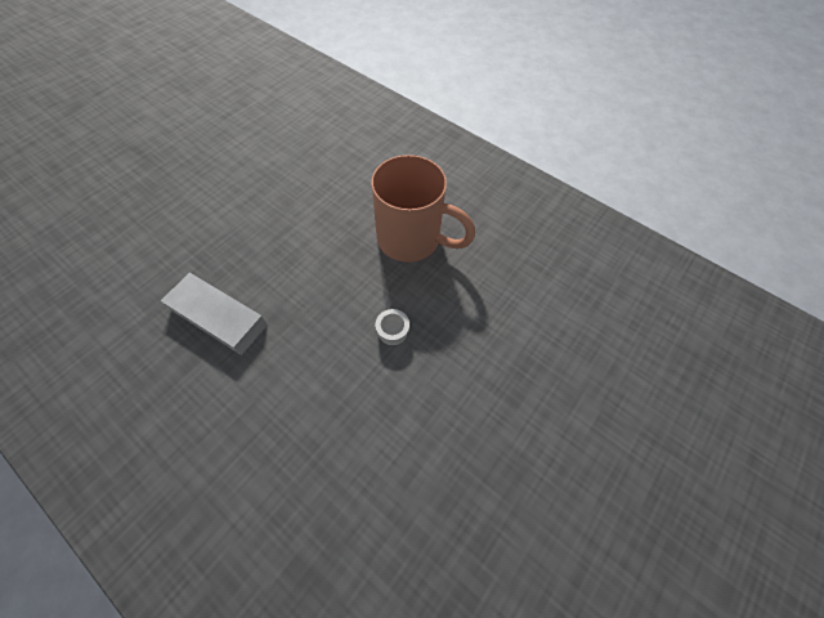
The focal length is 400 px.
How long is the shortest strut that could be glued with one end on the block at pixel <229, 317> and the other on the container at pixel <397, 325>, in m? 0.11
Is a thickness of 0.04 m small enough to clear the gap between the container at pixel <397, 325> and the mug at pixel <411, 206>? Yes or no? yes
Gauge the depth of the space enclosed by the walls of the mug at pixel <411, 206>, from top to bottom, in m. 0.08
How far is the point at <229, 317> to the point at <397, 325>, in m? 0.16
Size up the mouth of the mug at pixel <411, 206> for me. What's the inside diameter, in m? 0.07
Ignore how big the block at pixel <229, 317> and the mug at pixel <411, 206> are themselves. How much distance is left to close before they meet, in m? 0.15
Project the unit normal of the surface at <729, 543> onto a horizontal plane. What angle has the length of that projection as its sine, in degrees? 0
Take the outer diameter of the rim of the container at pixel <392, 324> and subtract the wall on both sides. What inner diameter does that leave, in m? 0.02
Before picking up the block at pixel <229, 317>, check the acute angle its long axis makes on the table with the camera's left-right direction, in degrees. 31
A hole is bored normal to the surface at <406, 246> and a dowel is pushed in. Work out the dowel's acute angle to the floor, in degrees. 0
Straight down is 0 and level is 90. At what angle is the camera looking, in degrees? 28
